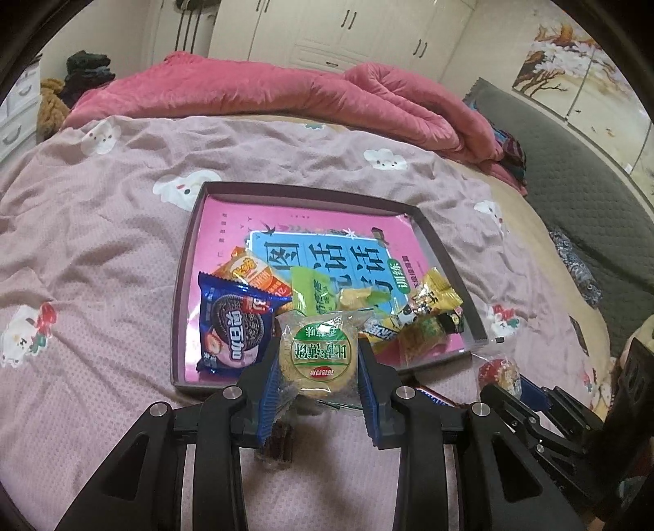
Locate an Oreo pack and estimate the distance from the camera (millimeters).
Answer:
[233,327], 164 millimeters

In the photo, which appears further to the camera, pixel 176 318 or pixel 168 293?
pixel 168 293

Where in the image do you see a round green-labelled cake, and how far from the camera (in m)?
(319,353), 0.098 m

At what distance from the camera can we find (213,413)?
67mm

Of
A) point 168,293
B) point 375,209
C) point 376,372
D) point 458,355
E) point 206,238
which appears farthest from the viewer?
point 375,209

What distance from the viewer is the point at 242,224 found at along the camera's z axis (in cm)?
26.8

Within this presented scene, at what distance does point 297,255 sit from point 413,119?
2.340ft

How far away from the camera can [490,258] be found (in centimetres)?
36.9

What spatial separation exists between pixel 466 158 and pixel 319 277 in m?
1.059

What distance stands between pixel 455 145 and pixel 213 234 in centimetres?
95.7

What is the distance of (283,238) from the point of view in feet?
0.902

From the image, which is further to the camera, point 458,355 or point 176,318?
point 458,355

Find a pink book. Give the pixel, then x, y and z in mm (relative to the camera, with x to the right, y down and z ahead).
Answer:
(229, 221), at (-103, -66, 264)

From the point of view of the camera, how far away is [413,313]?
18.5 cm

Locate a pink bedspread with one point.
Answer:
(102, 253)

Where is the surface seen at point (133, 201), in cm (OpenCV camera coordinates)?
(-22.7, -9.4, 23.1)

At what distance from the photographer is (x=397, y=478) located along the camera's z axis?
0.497 ft

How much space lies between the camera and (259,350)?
162 mm

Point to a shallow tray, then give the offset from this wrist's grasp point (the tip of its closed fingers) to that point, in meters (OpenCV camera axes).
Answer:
(182, 302), offset (-0.112, -0.016, 0.051)

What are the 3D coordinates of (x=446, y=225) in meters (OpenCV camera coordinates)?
(0.202, -0.089, 0.368)

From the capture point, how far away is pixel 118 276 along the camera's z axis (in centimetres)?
18.4
